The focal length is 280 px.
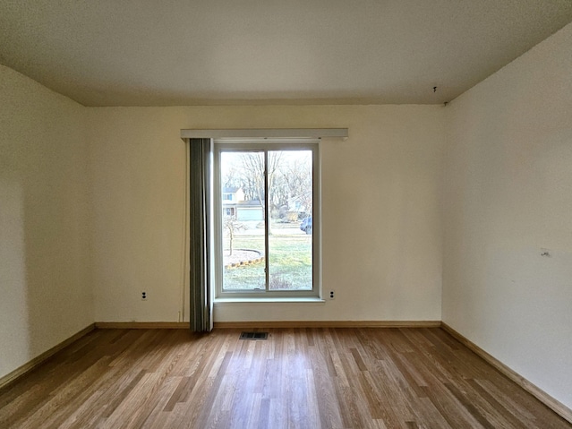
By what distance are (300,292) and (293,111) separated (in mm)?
2127

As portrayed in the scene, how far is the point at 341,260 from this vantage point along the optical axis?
3239mm

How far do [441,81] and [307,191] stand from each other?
1.70m

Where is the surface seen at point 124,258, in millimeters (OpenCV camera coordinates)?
(-1852, 504, 3227)

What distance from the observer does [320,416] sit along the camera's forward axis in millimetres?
1840

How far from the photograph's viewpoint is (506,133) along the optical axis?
2.30 metres

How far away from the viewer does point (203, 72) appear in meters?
2.39

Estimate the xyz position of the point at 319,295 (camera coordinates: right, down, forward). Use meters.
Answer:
(0.40, 0.96, 3.36)

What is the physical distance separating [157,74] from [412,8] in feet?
6.56

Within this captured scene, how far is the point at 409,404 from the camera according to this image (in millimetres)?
1951

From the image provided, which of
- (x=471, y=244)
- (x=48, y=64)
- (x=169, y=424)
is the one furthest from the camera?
(x=471, y=244)

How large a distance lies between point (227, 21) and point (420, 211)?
8.77 ft

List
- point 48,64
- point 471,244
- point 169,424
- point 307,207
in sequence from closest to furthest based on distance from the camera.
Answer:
point 169,424 → point 48,64 → point 471,244 → point 307,207

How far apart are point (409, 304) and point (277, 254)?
1.63 metres

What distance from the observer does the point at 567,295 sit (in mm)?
1825

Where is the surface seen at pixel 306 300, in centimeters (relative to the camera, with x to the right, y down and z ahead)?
(24, 100, 327)

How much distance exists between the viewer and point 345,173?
3.22 meters

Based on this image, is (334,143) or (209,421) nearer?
(209,421)

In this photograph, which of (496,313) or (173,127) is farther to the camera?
(173,127)

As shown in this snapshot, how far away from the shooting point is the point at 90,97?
9.49 ft

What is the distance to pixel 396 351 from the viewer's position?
8.85 feet

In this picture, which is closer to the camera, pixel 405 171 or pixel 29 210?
pixel 29 210

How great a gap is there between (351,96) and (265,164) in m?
1.20
